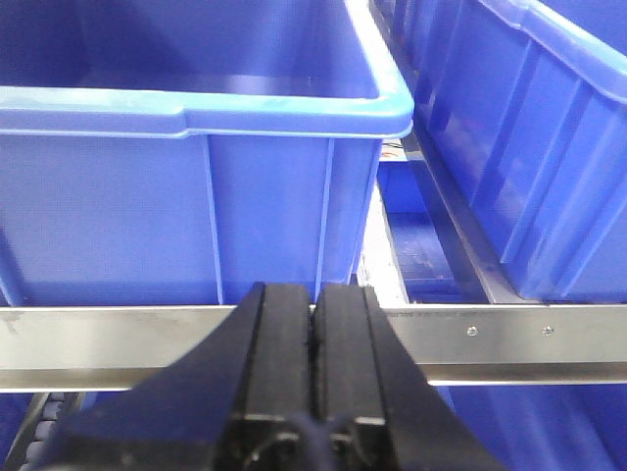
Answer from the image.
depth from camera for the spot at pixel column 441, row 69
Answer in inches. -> 19.7 in.
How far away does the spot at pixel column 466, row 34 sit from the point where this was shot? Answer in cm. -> 42.6 cm from the camera.
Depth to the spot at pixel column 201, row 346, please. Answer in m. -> 0.089 m from the camera.
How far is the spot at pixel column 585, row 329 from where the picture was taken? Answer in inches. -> Somewhere near 13.9 in.
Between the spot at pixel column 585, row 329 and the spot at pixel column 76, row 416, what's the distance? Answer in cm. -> About 37.6 cm apart.
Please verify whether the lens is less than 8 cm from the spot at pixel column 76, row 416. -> Yes
